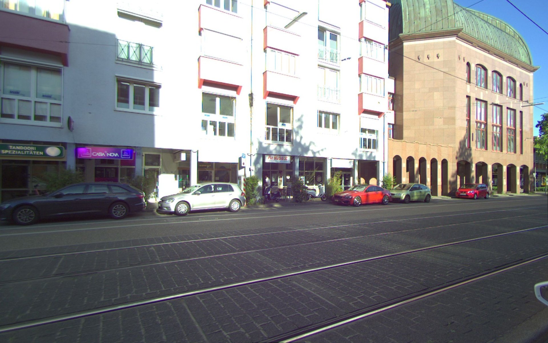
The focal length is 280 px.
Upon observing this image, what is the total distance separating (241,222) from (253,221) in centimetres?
49

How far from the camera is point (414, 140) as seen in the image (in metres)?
29.5

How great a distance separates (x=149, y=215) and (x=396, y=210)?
1198cm

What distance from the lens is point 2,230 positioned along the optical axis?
8737 millimetres

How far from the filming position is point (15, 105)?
39.6ft

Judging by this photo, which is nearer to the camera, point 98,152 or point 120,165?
point 98,152

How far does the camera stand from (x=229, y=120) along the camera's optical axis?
55.7 ft

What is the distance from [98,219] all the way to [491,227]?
13.9 meters

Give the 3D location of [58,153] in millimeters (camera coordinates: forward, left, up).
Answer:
(12701, 9840, 873)

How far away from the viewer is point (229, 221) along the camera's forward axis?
10.4 metres

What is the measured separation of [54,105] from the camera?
12.8m

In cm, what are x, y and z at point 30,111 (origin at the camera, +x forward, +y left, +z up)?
(1235, 1078, 262)

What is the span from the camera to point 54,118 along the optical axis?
12.9 m

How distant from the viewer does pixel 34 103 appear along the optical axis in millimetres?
12484

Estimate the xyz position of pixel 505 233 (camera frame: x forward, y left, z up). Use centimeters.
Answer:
(769, -629, -159)

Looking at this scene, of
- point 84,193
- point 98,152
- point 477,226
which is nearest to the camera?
point 477,226

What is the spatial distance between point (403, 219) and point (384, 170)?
14.4 meters

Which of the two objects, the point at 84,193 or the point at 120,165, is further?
the point at 120,165

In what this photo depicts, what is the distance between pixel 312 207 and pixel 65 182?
12.3m

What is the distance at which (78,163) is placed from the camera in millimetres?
15525

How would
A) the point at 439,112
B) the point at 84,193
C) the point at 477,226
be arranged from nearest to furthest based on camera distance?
the point at 477,226 → the point at 84,193 → the point at 439,112

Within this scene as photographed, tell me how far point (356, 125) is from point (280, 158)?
7400mm

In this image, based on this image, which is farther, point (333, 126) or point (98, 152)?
point (333, 126)
